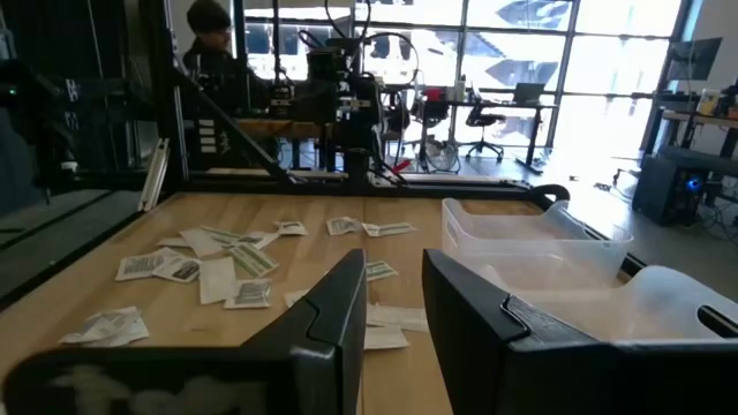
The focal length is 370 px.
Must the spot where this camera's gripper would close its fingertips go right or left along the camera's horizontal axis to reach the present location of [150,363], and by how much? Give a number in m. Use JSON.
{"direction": "left", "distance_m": 0.030}

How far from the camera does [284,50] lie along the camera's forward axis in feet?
11.80

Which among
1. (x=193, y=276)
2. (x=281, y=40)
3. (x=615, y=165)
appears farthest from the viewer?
(x=615, y=165)

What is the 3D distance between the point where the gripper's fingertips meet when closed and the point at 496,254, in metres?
0.32

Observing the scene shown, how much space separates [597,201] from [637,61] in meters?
1.77

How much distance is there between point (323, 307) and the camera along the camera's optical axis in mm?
70

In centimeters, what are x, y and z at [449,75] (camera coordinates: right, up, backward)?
(89.0, 140.9, -404.5)

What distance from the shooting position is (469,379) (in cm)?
7.4

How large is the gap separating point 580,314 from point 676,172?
3171mm

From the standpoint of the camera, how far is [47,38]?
101.55 inches

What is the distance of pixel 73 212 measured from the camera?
2740 millimetres

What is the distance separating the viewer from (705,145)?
3048 millimetres

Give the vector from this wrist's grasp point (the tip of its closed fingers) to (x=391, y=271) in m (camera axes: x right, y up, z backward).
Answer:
(0.021, -0.066, -0.377)

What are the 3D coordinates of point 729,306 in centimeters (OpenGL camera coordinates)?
(29.4, -8.1, -30.2)

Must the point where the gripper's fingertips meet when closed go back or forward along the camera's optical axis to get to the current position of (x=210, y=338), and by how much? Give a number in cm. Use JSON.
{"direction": "forward", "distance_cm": 24.3}

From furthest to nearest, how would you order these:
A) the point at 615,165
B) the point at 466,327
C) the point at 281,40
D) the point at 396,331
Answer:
the point at 615,165 → the point at 281,40 → the point at 396,331 → the point at 466,327

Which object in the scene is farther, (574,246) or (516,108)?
(516,108)

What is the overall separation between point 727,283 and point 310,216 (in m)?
2.50

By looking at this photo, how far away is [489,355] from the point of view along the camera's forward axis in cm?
6.5

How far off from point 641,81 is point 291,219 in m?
4.68

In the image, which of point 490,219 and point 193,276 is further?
point 490,219

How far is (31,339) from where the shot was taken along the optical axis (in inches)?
13.31

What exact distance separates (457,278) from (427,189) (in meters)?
0.70

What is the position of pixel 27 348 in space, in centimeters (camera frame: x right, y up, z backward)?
(-29.8, -12.6, -32.7)

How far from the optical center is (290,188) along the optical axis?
75.7 centimetres

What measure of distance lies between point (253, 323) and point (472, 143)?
13.230ft
